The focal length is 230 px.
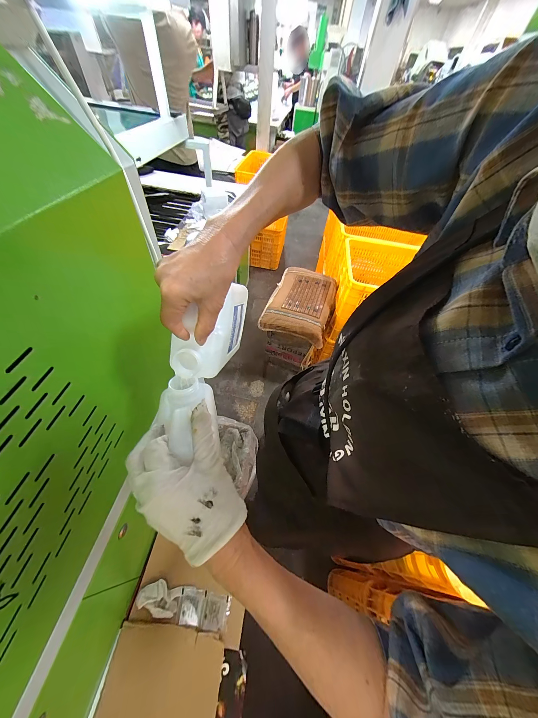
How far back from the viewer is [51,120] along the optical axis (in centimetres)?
24.3

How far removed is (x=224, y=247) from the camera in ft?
0.76

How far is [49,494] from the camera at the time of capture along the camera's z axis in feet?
0.89

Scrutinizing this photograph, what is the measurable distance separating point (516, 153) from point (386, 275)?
4.749ft

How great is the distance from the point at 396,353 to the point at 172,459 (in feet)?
0.67

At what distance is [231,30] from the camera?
1.46 meters

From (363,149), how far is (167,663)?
3.664ft

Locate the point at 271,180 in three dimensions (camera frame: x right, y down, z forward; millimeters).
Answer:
(3, -197, 259)

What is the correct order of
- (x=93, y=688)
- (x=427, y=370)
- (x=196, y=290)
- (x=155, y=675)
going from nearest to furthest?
1. (x=427, y=370)
2. (x=196, y=290)
3. (x=93, y=688)
4. (x=155, y=675)

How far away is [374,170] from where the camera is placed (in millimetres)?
247

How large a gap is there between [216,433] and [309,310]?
2.914 ft

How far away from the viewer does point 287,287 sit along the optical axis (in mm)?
1221

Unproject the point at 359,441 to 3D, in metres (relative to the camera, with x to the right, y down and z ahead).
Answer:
(0.082, 0.075, 0.212)

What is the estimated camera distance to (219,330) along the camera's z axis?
302 mm

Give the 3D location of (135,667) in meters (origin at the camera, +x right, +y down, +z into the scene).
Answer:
(-0.327, 0.755, 0.572)

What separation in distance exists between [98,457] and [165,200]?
153.1cm

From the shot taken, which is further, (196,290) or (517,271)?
(196,290)

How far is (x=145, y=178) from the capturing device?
1477mm

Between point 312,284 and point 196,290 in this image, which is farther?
point 312,284

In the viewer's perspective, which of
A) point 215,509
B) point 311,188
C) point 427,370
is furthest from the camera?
point 311,188

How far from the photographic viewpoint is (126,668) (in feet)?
1.85

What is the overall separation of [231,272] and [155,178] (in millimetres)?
1825
